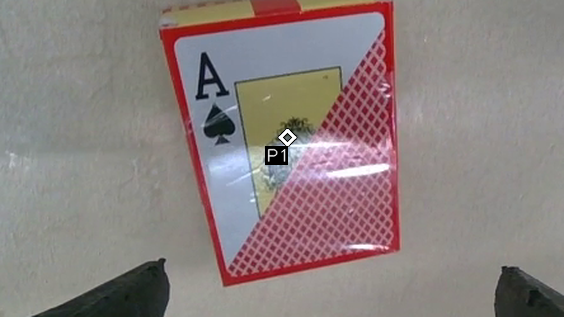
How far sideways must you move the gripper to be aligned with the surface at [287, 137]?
left: 0.015 m
